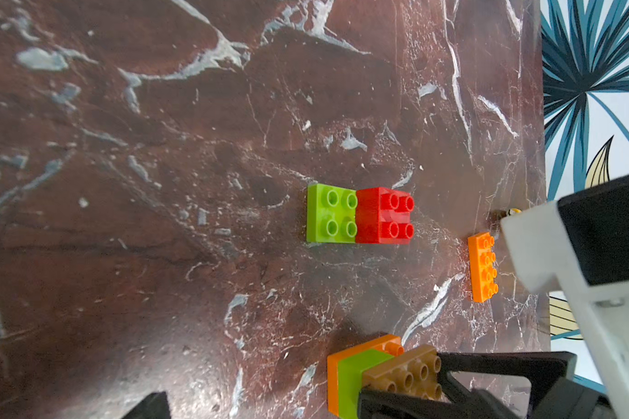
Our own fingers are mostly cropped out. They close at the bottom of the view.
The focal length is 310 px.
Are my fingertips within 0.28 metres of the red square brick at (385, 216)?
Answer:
yes
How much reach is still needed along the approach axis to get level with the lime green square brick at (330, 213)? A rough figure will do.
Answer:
4 inches
